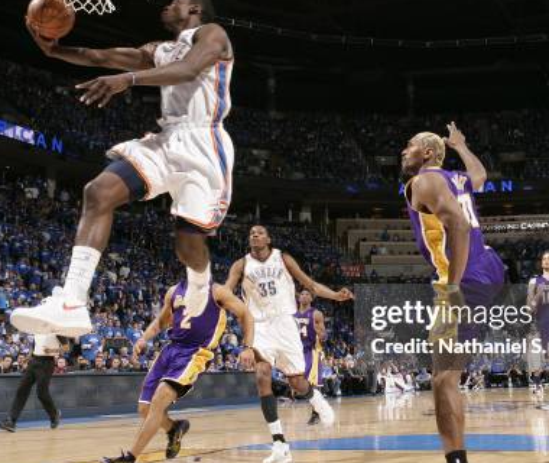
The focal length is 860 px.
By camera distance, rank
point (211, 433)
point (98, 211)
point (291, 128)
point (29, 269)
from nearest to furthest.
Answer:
point (98, 211) < point (211, 433) < point (29, 269) < point (291, 128)

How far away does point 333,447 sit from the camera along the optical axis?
7894mm

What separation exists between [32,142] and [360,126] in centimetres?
1670

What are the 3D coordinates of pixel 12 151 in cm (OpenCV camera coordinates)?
(-825, -252, 2684)

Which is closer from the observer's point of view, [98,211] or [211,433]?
[98,211]

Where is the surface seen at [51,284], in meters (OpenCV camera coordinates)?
(-5.21, 1.23, 20.02)

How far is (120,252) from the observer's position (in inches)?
1002

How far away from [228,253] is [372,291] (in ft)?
16.9

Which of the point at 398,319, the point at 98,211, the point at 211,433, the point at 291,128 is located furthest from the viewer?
the point at 291,128

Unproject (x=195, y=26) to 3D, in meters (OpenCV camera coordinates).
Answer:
(-0.42, -1.08, 4.50)

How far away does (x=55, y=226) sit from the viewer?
80.2 feet

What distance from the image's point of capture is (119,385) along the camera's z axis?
50.9 ft

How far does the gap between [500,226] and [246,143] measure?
12621 millimetres

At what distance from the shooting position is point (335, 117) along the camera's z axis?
37.9 meters

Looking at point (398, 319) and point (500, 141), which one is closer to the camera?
point (398, 319)

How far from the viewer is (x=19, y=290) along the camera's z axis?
18.0m

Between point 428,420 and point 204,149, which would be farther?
point 428,420

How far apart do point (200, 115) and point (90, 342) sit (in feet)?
45.2

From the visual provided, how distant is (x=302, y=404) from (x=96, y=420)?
6.26 m

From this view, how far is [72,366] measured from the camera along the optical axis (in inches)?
634

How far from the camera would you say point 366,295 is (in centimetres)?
3011

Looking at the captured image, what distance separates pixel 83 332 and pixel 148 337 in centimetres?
404

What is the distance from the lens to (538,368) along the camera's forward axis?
55.9 ft
